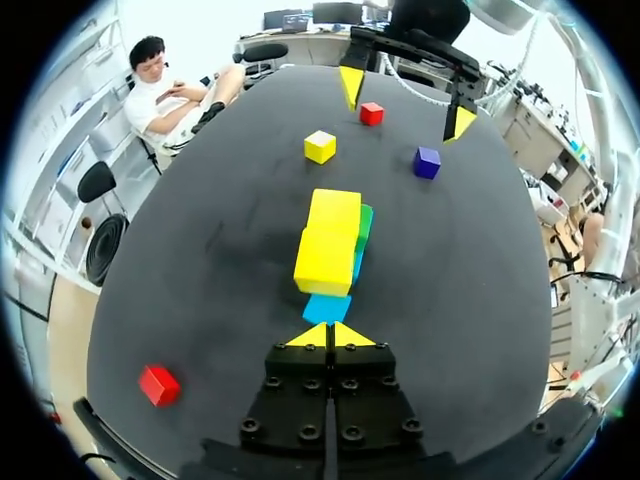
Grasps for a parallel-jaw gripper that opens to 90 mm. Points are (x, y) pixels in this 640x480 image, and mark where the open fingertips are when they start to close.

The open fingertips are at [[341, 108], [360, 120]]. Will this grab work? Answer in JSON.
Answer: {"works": false, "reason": "finger_hits_object"}

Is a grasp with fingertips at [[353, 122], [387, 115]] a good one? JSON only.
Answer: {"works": true}

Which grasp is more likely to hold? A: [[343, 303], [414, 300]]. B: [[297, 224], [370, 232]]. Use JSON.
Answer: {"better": "B", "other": "finger_hits_object"}

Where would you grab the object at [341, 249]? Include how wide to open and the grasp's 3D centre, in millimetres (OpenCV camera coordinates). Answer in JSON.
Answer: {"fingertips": [[292, 246], [366, 258]], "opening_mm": 54, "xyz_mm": [0, 6, 150]}

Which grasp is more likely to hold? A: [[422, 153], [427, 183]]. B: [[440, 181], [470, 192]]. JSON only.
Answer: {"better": "A", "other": "misses"}

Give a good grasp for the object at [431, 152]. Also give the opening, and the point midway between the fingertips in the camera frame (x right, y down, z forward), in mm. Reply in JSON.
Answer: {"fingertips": [[407, 162], [440, 171]], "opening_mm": 53, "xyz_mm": [136, -111, 267]}

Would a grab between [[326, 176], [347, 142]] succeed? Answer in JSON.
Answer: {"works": false, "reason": "slips"}

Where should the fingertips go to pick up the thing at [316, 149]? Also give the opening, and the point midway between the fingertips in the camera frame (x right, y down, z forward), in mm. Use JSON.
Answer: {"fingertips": [[308, 165], [337, 143]], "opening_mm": 64, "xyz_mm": [-8, -125, 270]}

